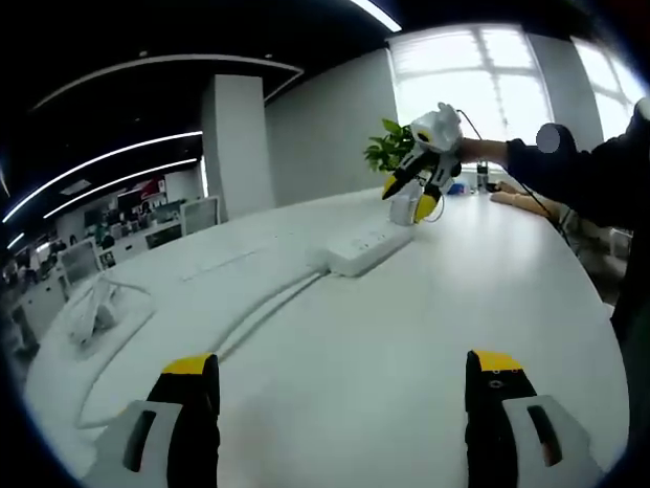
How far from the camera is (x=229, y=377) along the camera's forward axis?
0.132 m

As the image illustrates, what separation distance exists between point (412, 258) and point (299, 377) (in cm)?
23.1

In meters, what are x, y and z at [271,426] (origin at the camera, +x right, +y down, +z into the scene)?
(-0.033, 0.106, 0.094)

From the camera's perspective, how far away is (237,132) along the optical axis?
2.669m

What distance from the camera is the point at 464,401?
0.288ft

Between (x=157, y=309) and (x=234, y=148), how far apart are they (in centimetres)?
301.6

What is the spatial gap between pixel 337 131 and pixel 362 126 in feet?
1.284

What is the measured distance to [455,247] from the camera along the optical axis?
313 mm

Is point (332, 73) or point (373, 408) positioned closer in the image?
point (373, 408)

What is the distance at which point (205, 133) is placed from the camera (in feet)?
8.752

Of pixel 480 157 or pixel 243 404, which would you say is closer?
pixel 243 404

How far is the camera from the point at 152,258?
53.2 centimetres

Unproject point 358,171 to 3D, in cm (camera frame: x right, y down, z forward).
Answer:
(41.0, -91.0, 264.3)

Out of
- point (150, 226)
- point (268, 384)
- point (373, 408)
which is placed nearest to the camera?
point (373, 408)

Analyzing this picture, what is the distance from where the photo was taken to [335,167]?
9.372 ft

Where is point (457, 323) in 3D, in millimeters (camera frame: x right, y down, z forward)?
(114, 67, 157)

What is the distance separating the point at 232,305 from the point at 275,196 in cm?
353.1

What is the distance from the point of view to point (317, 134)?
114.17 inches

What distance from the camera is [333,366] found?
5.54 inches

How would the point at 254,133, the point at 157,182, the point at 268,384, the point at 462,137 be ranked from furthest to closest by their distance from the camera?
1. the point at 157,182
2. the point at 254,133
3. the point at 462,137
4. the point at 268,384

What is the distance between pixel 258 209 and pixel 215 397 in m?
3.218

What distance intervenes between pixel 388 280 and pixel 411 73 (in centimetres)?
274.2
